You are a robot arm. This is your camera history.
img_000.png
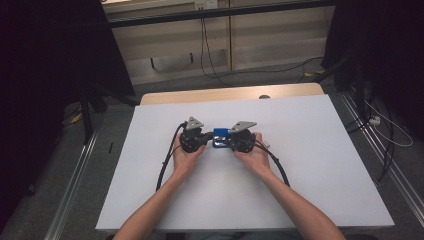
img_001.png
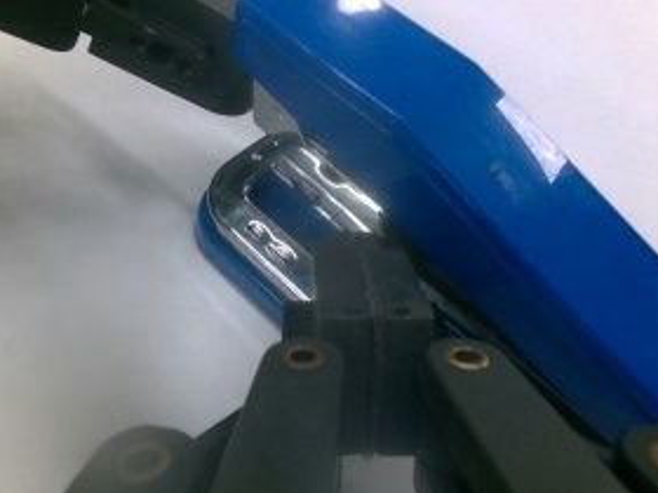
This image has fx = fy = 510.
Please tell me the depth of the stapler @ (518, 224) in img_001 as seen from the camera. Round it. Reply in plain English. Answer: Its depth is about 8 centimeters.
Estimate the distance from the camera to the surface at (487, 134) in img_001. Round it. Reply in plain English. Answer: Roughly 8 centimeters from the viewpoint.
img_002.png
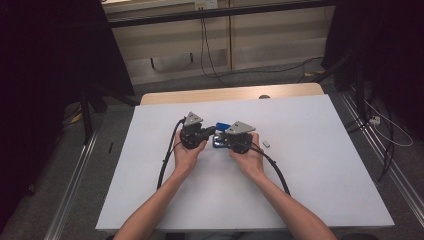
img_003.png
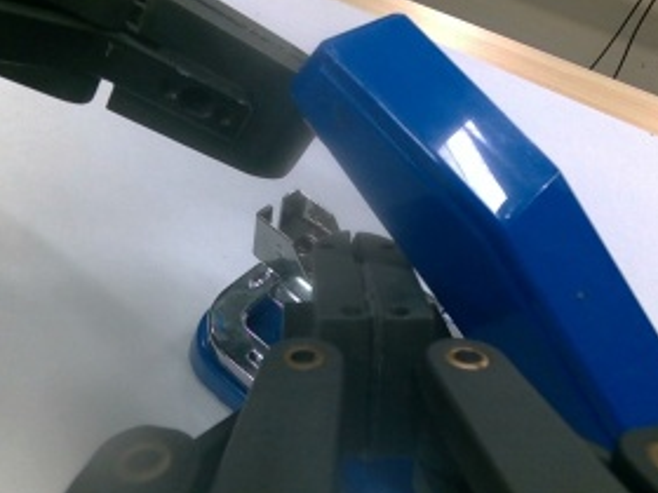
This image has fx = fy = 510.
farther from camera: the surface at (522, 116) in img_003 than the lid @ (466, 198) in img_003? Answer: yes
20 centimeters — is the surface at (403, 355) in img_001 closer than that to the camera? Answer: yes
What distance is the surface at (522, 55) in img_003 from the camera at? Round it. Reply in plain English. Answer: Depth: 35 centimeters.
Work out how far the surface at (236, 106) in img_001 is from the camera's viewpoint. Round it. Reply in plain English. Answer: Somewhere near 12 centimeters.
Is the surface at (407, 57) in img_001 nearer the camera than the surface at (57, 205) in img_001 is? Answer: yes
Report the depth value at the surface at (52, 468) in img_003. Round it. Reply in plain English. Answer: Its depth is about 11 centimeters.
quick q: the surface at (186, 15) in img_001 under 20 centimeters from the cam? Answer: yes
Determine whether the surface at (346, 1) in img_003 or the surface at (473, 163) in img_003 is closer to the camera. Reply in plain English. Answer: I'd say the surface at (473, 163) in img_003.
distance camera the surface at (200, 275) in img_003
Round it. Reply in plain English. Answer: It's 16 centimeters away.
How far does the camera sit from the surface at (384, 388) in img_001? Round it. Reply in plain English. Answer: I'd say 7 centimeters.
